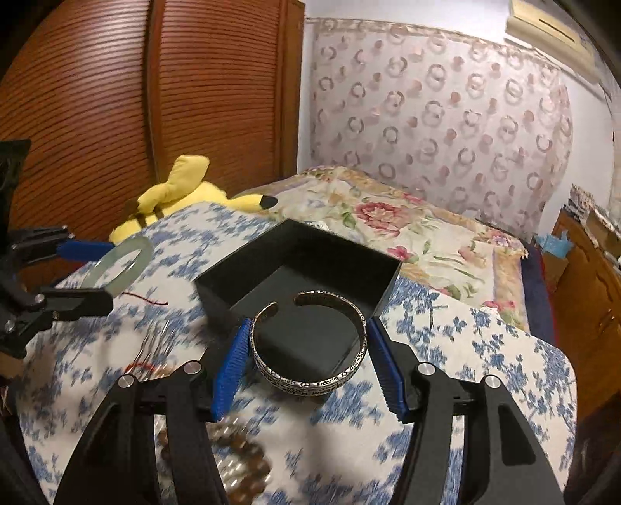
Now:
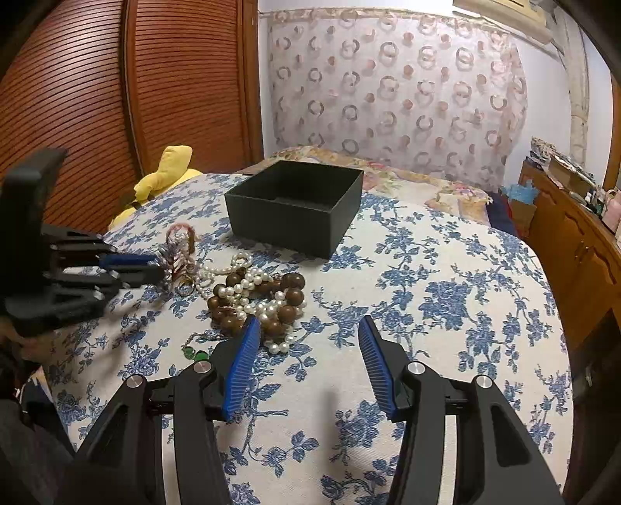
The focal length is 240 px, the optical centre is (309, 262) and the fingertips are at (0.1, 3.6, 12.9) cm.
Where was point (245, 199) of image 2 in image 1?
[216, 304]
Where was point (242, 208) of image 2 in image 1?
[214, 310]
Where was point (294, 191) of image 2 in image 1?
[308, 260]
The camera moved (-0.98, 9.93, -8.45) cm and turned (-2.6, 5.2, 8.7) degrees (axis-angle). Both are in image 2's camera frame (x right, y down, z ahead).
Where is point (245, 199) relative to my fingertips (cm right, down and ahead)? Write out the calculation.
Same point in image 1: (216, 304)
Lens distortion: small
Without the rotation = (216, 304) rotated by (2.6, -5.2, -8.7) degrees = (198, 310)
Parallax in y = 310 - 199 = 111 px
Pixels from centre = 310 - 262 = 48 px
Depth = (focal length * move down - pixels from centre * move ahead) / parallax = (240 * 9.93 - 48 * (-8.45)) / 111 = (2383.2 - (-405.6)) / 111 = 2788.8 / 111 = 25.1 cm
Right of the camera: about -7.0 cm
Down from the camera: about -6.9 cm
From the fingertips = (right, down, depth) - fingertips = (-7.0, -6.9, 25.1) - (0.1, 3.6, 12.9) = (-7.1, -10.5, 12.2) cm
Between the fingers? no
